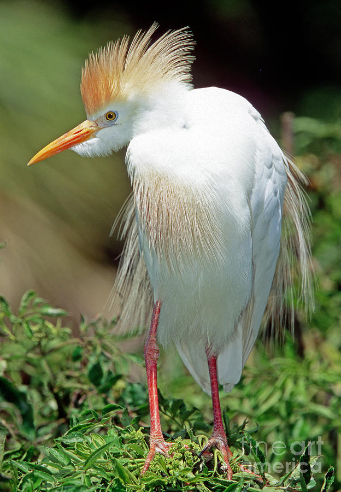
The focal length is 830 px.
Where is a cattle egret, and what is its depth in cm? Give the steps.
Location: (192, 214)
Opposite edges: (150, 30), (231, 473)
Apparent size = sqrt((231 - 150)^2 + (473 - 30)^2) = 450 px
Real size: about 42.0 cm
Depth = focal length * real size / apparent size = 830 * 42.0 / 450 = 77.5 cm
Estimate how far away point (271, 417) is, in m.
0.980
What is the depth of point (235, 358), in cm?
87.0
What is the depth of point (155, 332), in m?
0.813
